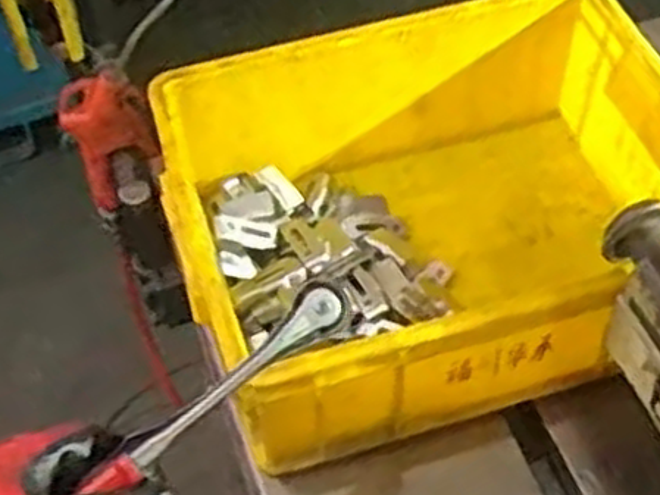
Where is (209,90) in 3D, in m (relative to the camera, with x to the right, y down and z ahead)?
(-0.083, -0.109, 0.702)

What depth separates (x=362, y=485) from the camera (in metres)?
0.65

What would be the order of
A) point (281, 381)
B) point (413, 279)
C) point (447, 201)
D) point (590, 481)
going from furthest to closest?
point (447, 201)
point (413, 279)
point (590, 481)
point (281, 381)

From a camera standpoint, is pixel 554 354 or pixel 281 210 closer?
pixel 554 354

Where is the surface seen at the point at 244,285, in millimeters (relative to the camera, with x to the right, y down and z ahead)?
(-59, 27, 700)

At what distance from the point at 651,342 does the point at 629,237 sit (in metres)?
0.06

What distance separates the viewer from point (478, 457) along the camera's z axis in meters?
0.65

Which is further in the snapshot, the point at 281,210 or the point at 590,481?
the point at 281,210

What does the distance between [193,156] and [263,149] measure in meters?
0.06

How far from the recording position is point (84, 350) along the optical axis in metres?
2.14

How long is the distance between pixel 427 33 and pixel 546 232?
0.566ft

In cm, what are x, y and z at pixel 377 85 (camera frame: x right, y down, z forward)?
(3.5, -11.9, 75.0)

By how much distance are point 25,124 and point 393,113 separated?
5.163ft

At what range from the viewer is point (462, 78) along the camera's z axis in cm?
77.3

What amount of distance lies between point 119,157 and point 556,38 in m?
0.36

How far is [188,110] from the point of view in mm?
704

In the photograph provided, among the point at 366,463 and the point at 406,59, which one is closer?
the point at 366,463

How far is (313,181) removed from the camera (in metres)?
0.80

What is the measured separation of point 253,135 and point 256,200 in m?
0.05

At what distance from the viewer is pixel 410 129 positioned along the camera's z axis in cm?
79.7

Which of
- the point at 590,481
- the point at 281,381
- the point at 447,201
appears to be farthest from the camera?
the point at 447,201

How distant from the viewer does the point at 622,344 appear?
1.899ft

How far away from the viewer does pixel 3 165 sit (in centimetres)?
213.8
